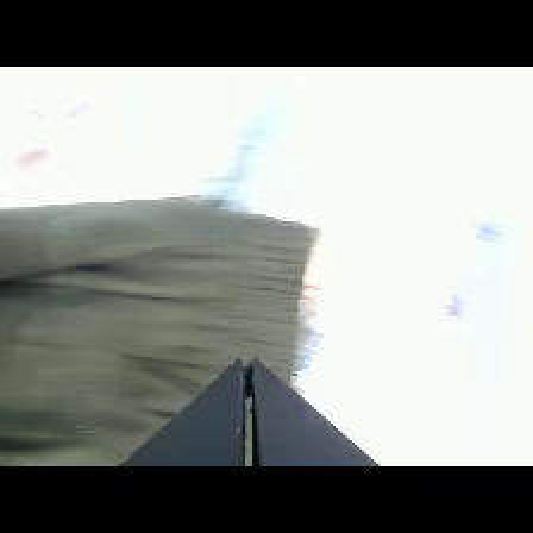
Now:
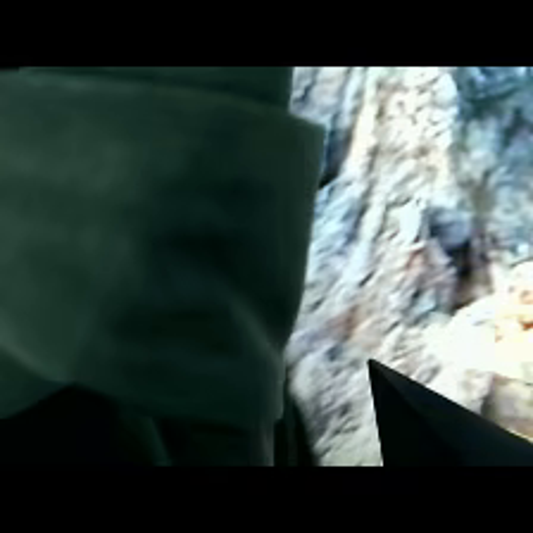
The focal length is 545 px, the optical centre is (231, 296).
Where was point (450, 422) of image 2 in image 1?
on the gripper
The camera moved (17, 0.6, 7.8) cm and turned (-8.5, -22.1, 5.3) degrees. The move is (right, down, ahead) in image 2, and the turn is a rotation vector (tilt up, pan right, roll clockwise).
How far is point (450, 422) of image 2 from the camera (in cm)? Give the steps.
Same point in image 1: it moves with the camera, so can't triangulate
Estimated depth ≈ 14.4 cm
